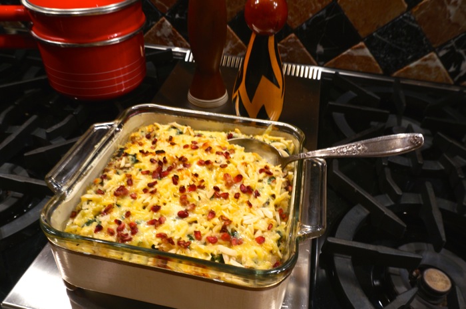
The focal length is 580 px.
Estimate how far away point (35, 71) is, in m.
0.84
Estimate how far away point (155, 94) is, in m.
0.83
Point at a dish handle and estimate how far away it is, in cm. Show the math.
Position in the image: (313, 200)
Opposite edges: (309, 238), (316, 159)
Size in the image = √((316 − 309)² + (238 − 159)²) = 79 px
Actual size ≈ 8.0 cm
Depth = focal length × actual size ÷ size in the image = 580 × 8.0 ÷ 79 = 58.7 cm
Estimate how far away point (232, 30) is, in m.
0.86
